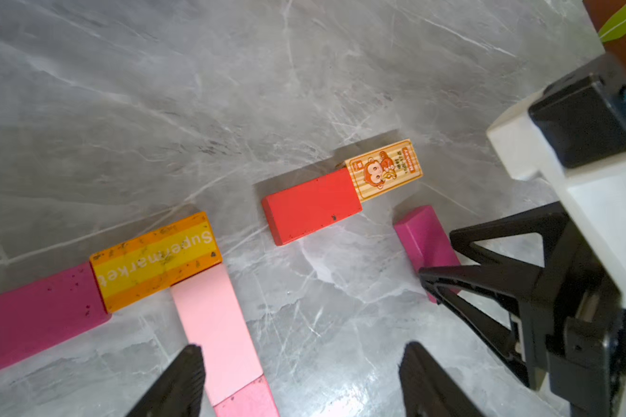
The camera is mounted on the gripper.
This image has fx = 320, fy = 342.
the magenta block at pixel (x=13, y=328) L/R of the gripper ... left
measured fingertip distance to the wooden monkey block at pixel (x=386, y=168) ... 0.154m
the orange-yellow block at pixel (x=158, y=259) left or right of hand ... left
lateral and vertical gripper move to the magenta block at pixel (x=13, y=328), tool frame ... left: 0.125m, down: 0.027m
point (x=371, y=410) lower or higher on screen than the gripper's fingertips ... lower
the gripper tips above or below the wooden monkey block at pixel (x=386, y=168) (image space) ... below
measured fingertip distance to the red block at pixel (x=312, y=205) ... 0.110m
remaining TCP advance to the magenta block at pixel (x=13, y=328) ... 0.034m
